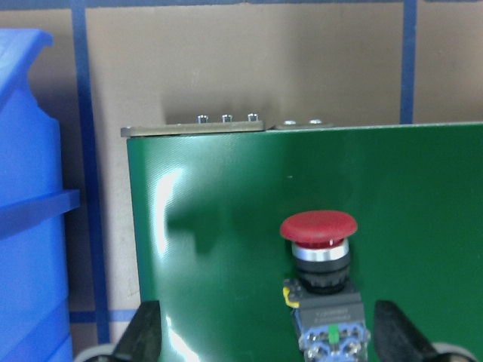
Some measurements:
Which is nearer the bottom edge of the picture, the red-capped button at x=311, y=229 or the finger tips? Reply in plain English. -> The finger tips are nearer the bottom of the picture than the red-capped button at x=311, y=229.
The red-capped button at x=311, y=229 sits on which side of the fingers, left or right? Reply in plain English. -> Relative to the gripper, the red-capped button at x=311, y=229 is on the right.
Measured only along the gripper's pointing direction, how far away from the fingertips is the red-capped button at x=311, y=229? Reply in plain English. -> Along the gripper's pointing direction, the red-capped button at x=311, y=229 lies ahead of the fingertips by 3.7 cm.
